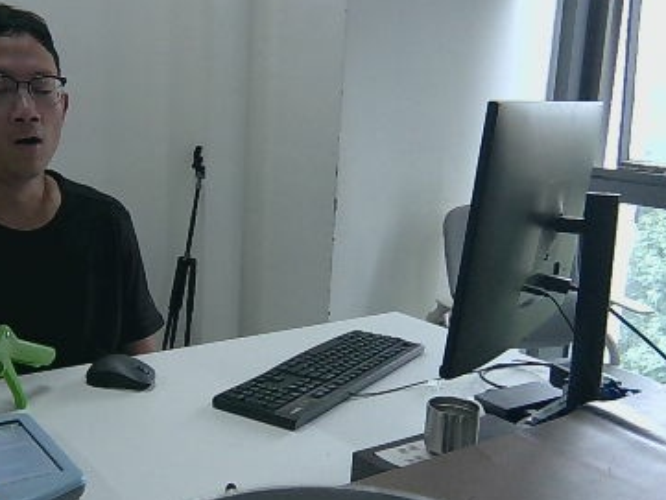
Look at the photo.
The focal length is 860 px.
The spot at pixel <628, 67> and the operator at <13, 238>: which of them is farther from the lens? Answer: spot at pixel <628, 67>
